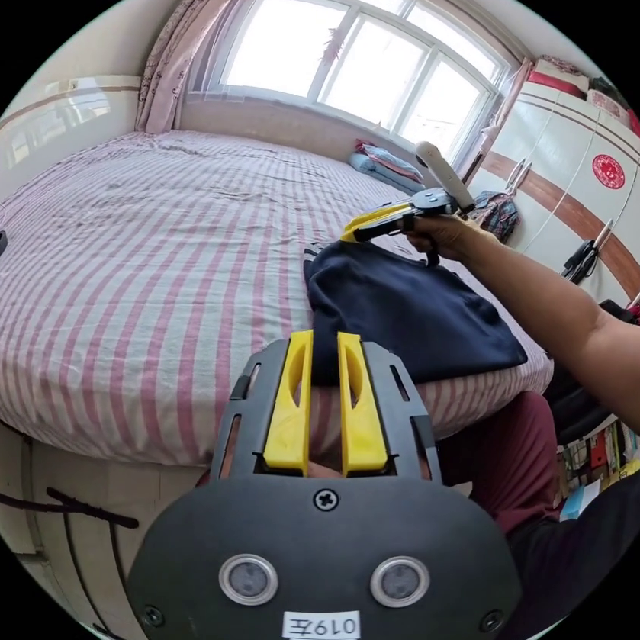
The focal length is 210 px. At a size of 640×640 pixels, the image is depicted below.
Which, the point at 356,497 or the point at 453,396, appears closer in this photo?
the point at 356,497

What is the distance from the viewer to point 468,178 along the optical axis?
216.7 cm

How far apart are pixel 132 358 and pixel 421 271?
2.182 ft

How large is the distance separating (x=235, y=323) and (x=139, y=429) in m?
0.184

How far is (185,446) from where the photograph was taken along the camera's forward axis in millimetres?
200

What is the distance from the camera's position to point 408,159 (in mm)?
2037

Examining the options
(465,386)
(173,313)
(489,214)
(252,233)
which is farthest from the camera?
(489,214)

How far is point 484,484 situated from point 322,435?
1.802 ft

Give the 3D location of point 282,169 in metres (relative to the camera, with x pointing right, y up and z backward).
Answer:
(-0.191, 0.782, -0.959)

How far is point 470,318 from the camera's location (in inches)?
19.46

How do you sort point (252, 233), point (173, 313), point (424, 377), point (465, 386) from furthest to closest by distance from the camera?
1. point (252, 233)
2. point (465, 386)
3. point (424, 377)
4. point (173, 313)

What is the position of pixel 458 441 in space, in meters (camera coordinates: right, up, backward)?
(0.462, -0.392, -0.549)

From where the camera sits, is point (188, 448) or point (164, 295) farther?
point (164, 295)

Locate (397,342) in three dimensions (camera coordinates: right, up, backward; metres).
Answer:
(0.125, -0.034, -0.332)

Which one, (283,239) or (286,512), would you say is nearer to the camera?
(286,512)

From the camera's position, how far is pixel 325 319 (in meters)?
0.284

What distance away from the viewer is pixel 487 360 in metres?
0.383

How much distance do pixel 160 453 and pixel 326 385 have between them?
0.239 metres

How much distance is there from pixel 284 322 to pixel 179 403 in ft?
0.585

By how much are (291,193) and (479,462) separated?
1105 mm

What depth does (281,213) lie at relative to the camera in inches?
22.61

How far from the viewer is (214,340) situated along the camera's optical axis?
0.248 meters

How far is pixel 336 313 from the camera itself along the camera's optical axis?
29.0 cm
